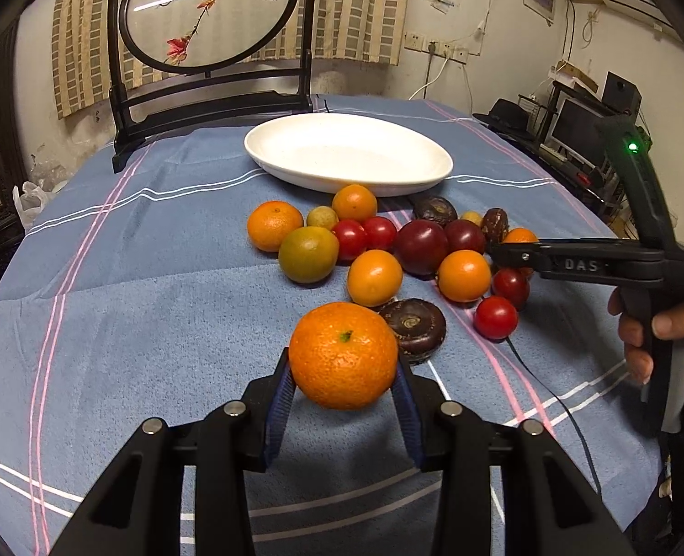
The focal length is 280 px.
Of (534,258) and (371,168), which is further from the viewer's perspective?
(371,168)

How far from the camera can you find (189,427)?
7.2cm

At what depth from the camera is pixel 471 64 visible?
38.17 inches

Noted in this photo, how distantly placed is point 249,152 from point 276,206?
4.20 inches

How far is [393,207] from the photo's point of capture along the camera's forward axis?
0.27m

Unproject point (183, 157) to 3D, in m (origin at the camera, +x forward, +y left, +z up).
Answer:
(0.331, 0.227, 0.175)

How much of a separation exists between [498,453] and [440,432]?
0.02 m

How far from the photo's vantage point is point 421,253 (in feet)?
0.63

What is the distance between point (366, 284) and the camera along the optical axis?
168 millimetres

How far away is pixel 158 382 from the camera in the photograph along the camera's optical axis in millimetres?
132

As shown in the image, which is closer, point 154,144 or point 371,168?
point 371,168

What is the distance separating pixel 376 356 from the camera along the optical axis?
3.79 inches

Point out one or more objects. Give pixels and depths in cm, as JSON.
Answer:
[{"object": "tangerine", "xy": [344, 355], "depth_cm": 9.4}, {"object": "cloth", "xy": [140, 315], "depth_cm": 15.9}]

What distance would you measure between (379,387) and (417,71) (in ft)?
4.44

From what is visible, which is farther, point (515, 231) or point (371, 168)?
point (371, 168)

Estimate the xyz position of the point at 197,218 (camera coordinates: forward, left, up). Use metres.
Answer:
(0.236, 0.136, 0.057)

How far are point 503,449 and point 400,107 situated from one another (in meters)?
0.73

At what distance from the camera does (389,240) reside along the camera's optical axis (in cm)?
21.1
